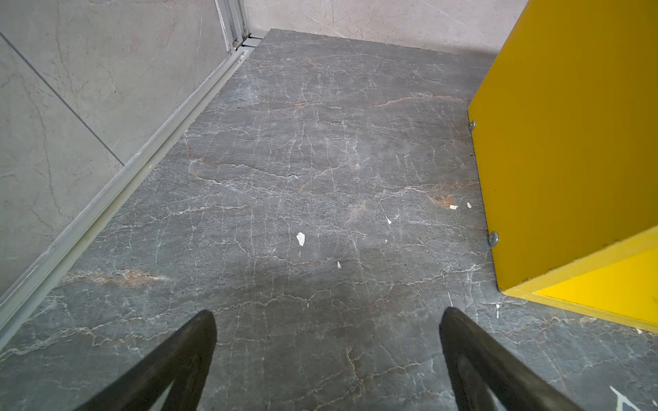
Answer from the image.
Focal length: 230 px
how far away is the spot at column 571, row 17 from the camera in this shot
5.6 inches

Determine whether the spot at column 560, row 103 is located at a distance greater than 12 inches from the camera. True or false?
false

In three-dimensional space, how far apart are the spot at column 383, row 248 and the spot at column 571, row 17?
7.1 inches

